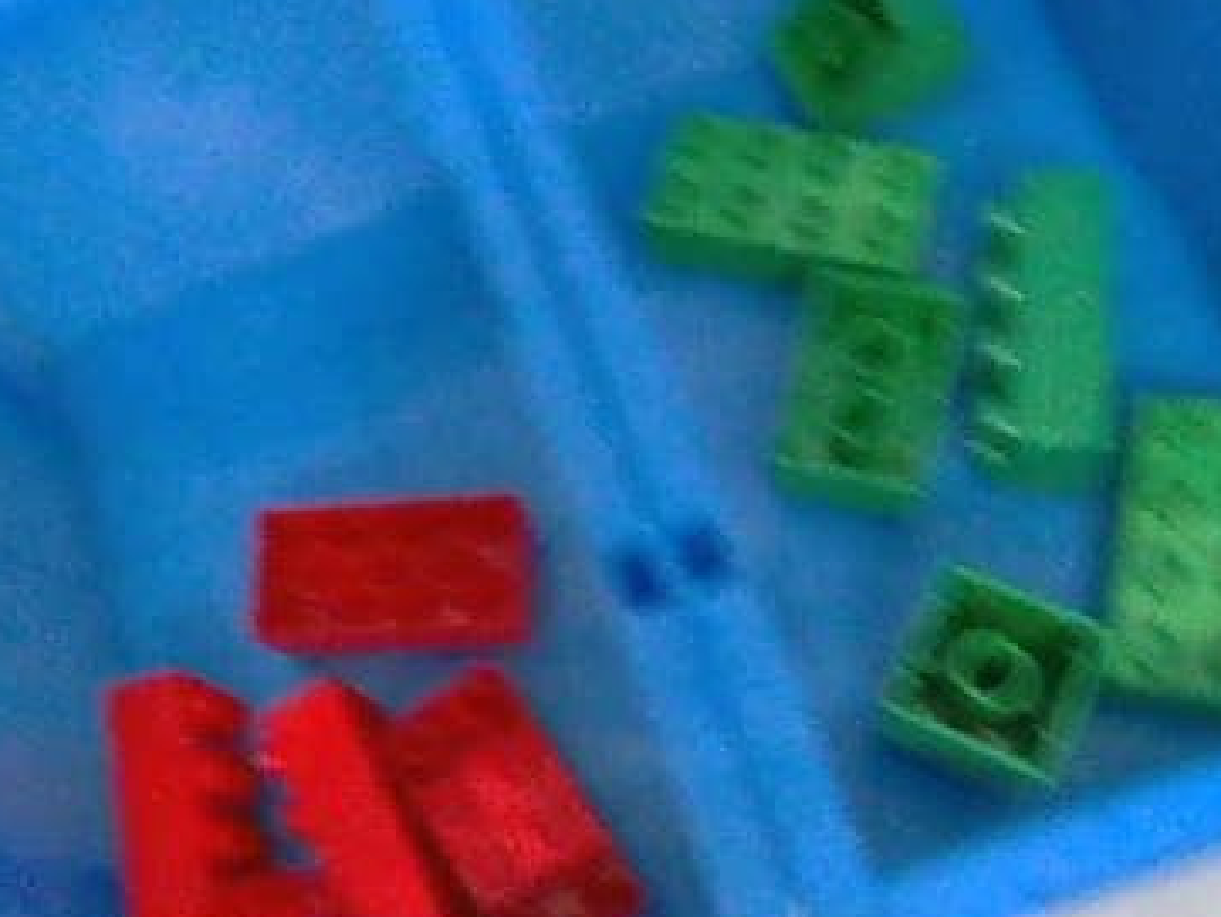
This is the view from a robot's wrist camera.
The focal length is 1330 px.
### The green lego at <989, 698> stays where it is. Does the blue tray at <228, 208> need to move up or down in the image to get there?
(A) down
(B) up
A

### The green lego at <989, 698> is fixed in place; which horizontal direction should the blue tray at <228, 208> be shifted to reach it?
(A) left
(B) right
B

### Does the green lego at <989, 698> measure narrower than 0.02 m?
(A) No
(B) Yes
A

